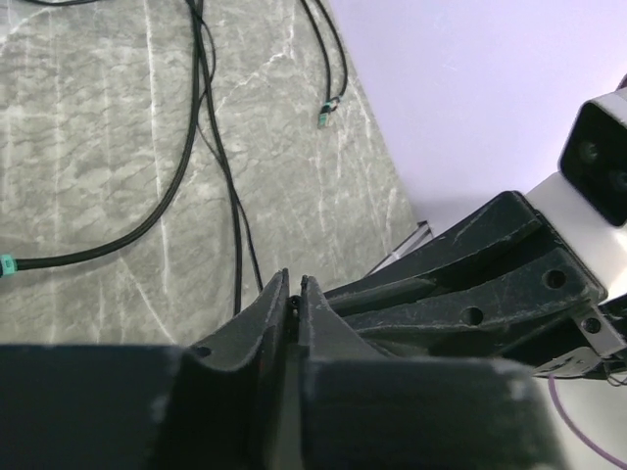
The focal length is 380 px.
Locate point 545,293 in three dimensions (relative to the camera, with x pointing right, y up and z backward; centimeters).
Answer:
(8.7, -2.1, -14.2)

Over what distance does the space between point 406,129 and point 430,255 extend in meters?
0.562

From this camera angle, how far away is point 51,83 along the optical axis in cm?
28.1

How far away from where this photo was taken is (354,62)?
26.88 inches

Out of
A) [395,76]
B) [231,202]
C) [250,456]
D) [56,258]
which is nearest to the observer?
[250,456]

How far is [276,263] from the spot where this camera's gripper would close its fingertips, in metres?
0.261

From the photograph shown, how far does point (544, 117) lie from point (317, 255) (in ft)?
1.331

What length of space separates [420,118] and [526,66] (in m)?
0.171

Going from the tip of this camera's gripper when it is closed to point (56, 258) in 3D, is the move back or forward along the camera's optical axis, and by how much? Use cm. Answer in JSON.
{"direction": "forward", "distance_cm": 9.3}

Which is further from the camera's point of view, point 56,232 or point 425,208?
point 425,208

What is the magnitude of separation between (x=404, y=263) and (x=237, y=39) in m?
0.399

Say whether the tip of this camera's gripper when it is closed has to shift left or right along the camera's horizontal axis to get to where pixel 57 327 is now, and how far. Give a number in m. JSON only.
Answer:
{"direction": "left", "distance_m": 0.159}

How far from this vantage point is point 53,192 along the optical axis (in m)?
0.264

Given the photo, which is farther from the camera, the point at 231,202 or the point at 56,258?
the point at 231,202

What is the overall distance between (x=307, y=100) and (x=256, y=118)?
119 millimetres

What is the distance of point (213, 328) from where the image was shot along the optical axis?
1.089 feet

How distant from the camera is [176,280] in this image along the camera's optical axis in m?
0.318

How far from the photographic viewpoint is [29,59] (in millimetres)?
274

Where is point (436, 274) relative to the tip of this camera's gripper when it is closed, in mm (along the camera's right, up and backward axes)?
(59, 2, -14)

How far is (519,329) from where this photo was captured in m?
0.148

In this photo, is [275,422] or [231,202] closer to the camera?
[275,422]

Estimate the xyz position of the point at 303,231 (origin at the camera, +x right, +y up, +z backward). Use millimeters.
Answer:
(-11, 7, -456)

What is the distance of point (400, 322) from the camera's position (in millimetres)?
150

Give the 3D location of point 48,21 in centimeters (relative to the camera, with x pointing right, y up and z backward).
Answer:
(-20.2, 16.6, -29.1)

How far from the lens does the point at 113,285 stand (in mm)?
279

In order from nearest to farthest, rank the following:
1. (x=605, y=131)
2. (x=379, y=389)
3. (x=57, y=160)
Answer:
1. (x=379, y=389)
2. (x=605, y=131)
3. (x=57, y=160)

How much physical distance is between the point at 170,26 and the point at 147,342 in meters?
0.306
